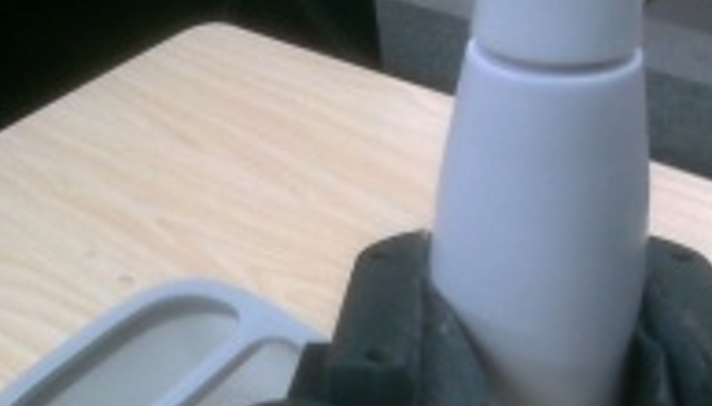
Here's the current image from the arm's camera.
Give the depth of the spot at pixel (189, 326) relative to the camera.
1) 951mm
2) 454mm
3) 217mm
3
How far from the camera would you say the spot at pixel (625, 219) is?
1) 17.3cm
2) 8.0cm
2
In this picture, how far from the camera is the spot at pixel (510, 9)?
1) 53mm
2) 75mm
2
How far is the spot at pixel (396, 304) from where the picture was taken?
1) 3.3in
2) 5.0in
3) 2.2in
1
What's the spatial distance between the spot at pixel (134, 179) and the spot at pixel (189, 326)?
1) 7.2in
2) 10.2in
2
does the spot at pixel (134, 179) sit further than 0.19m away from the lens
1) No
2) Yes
2
